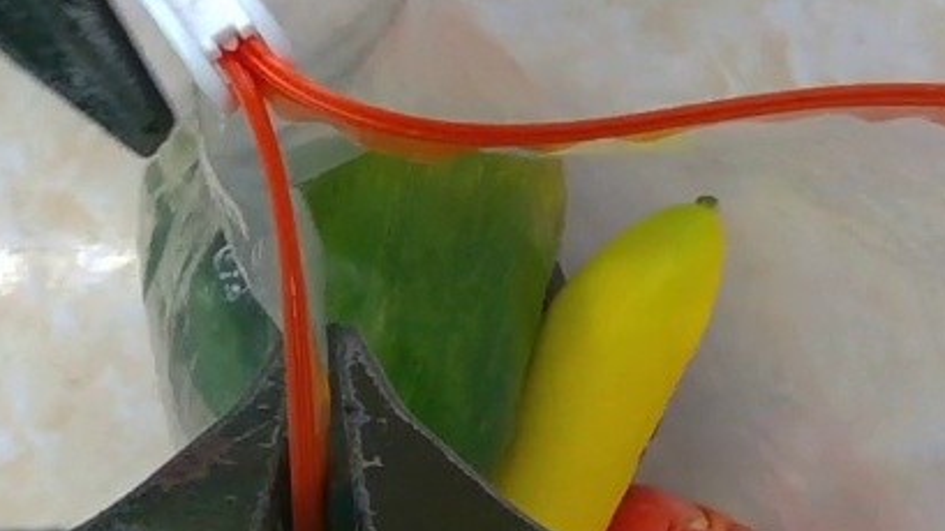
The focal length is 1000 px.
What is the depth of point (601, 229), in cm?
33.0
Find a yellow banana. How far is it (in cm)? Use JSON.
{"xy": [624, 319], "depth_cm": 21.4}
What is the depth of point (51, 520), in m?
0.326
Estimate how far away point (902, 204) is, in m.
0.328
